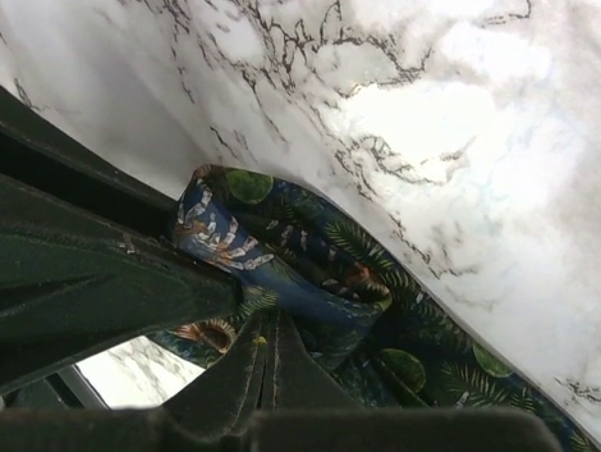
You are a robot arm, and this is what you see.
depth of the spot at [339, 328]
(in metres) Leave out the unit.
0.142
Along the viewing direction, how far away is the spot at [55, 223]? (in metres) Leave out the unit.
0.109
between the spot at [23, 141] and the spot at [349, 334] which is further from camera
spot at [349, 334]
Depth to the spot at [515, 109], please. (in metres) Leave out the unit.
0.124
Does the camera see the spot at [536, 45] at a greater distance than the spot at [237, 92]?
No.
